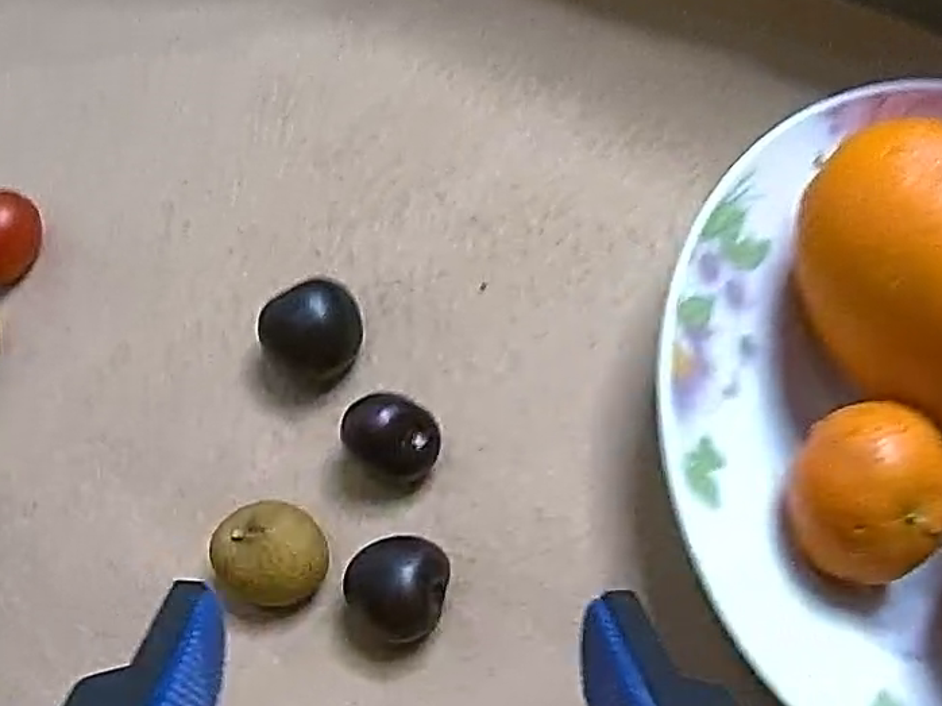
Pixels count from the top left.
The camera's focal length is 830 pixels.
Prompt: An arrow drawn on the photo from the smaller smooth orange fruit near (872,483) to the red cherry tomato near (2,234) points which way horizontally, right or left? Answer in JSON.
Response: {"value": "left"}

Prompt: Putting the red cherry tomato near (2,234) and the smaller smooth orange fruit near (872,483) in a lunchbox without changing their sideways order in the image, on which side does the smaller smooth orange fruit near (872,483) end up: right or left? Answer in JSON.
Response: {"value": "right"}

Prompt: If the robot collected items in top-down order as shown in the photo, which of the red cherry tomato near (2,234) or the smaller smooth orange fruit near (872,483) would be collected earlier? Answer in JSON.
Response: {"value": "the red cherry tomato"}

